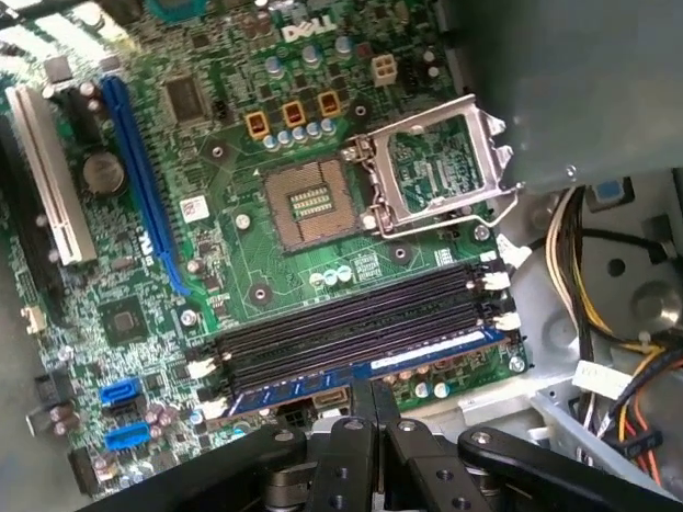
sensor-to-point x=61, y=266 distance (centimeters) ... 22.0
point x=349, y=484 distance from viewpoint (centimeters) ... 8.4
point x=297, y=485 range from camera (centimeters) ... 10.2
